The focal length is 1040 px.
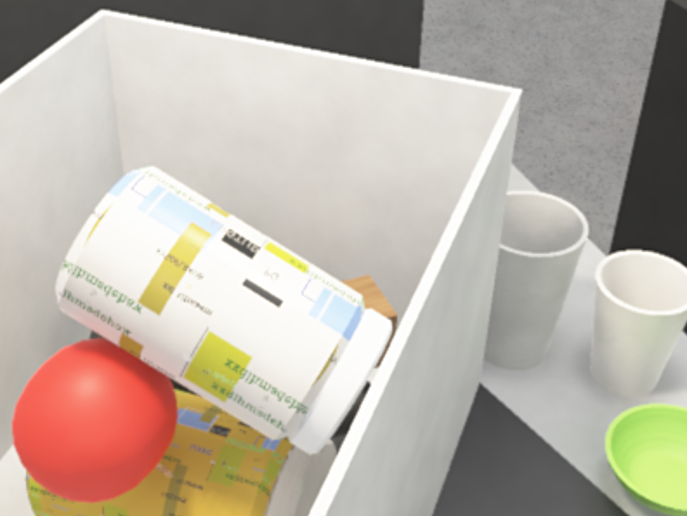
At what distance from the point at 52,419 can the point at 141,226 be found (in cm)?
9.5

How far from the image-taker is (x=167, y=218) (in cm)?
45.7

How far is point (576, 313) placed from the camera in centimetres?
75.9

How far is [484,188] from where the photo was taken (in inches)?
20.29

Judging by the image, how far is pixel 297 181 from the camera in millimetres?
651

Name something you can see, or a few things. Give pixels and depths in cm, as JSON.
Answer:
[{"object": "cup", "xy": [531, 277], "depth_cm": 64.9}, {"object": "jar", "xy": [221, 310], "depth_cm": 45.0}]

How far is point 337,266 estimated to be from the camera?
680 mm

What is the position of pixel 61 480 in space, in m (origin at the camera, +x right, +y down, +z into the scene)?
(-0.126, 0.099, 0.470)

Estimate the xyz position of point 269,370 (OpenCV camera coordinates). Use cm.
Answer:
(-3.2, 4.9, 45.1)

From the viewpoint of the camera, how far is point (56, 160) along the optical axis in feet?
2.017

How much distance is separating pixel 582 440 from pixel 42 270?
1.153 ft

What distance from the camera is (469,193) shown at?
484mm

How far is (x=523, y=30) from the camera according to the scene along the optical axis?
2.556 m
